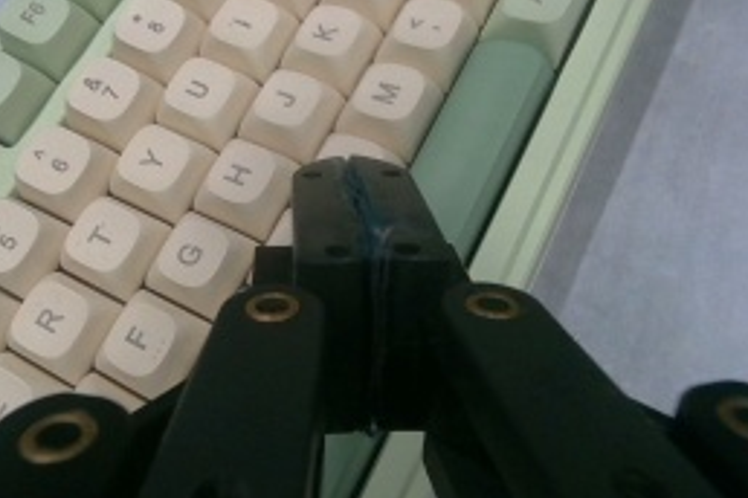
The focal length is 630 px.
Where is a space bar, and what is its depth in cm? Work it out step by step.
Pixel: (494, 99)
Edges: (438, 122), (513, 159)
Span in the image = √((513 − 438)² + (159 − 122)²) = 84 px
Actual span ≈ 1.6 cm
Distance = focal length × actual span ÷ span in the image = 630 × 1.6 ÷ 84 = 12.0 cm
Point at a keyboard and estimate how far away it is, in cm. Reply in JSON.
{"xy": [224, 41], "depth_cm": 13.9}
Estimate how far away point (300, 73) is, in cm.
13.4
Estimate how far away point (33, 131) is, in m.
0.143
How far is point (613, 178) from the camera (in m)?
0.143
